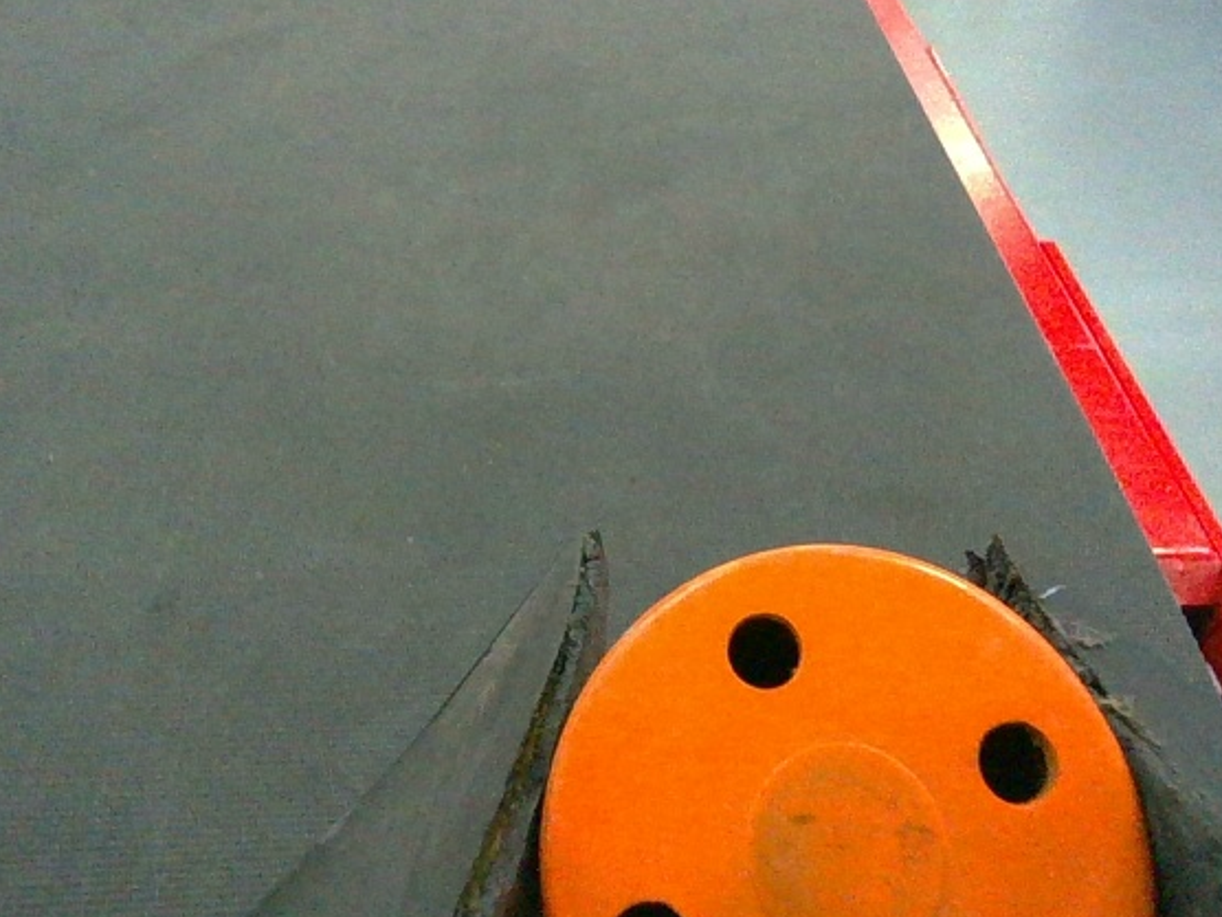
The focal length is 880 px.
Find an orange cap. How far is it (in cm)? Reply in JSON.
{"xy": [849, 744], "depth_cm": 6.9}
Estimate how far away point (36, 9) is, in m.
0.657
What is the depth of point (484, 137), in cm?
54.7
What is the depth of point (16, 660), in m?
0.288
